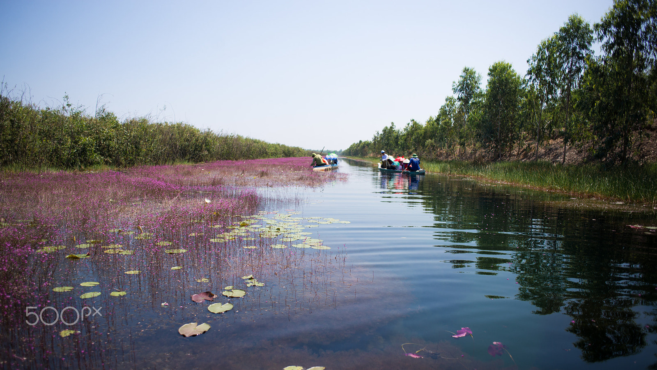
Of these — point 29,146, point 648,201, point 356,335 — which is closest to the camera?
point 356,335

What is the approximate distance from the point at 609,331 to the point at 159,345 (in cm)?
420

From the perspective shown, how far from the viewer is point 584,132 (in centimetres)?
1758

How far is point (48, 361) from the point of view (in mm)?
2496

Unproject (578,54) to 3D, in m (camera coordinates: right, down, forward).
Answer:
(16.74, -8.72, 22.02)

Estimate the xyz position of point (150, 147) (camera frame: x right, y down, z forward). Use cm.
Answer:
(-1186, -251, 2198)

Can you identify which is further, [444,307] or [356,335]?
[444,307]

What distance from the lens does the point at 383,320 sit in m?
3.38

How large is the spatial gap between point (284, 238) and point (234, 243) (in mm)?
986

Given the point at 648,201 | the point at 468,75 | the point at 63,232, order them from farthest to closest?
the point at 468,75 → the point at 648,201 → the point at 63,232

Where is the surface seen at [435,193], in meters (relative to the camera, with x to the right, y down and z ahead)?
(4.95, 0.41, 15.23)

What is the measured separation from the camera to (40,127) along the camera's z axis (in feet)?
46.2

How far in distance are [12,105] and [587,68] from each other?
2770 cm

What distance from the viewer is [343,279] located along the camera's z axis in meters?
4.48

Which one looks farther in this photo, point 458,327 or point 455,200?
point 455,200

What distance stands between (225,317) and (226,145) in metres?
37.2

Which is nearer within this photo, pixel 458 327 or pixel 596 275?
pixel 458 327

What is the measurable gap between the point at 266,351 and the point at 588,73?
21.6m

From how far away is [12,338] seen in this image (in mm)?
2740

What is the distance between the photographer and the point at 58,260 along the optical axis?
15.0ft

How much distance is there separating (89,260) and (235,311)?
270 cm

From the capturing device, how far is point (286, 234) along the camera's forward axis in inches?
263

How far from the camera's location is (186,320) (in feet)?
10.6
